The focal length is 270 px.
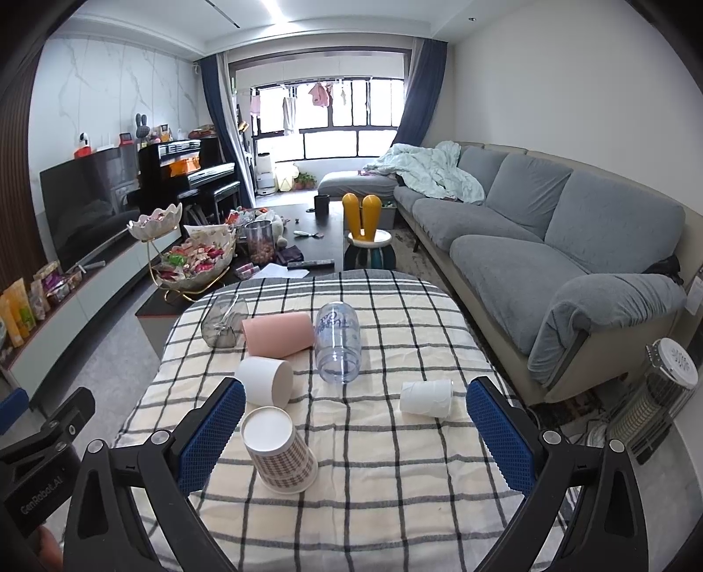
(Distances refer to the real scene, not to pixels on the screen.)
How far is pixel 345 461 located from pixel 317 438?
0.05m

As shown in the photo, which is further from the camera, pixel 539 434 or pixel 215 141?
pixel 215 141

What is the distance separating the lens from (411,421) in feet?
1.06

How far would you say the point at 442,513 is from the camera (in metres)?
0.21

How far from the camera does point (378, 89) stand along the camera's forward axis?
3524mm

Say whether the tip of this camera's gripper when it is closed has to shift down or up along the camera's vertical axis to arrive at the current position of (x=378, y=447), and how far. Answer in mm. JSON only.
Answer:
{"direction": "down", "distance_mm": 138}

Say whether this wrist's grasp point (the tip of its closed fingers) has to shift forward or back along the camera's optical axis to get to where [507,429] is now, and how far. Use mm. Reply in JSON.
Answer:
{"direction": "back", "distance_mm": 60}

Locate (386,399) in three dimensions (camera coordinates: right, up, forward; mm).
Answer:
(44, -134, 356)

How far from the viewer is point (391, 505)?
0.753ft

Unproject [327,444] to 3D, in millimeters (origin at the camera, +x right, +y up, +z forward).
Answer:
(-34, -172, 297)

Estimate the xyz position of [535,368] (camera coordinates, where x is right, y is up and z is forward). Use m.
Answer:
(0.476, -0.175, 0.586)

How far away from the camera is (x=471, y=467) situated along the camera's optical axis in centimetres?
25.7

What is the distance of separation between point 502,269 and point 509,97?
203.0 cm

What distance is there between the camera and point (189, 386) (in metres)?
0.36

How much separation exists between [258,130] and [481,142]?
352.2 centimetres

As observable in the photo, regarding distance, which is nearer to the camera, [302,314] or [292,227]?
[302,314]

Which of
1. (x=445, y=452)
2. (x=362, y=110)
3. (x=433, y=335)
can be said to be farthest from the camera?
(x=362, y=110)

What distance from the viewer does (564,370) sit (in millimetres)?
504

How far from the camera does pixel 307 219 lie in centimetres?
137.9

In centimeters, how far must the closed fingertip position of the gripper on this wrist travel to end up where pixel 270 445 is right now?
13.9

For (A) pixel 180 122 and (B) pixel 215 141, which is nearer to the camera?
(A) pixel 180 122

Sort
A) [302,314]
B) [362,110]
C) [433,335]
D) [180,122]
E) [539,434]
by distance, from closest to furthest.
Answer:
[539,434], [302,314], [433,335], [180,122], [362,110]

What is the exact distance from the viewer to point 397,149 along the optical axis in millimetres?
2659

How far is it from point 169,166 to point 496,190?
109.41 inches

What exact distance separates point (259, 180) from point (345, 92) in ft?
7.05

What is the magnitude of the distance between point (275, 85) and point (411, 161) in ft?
9.27

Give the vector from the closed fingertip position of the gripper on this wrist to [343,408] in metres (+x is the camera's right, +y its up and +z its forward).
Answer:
(-0.016, -0.104, 0.214)
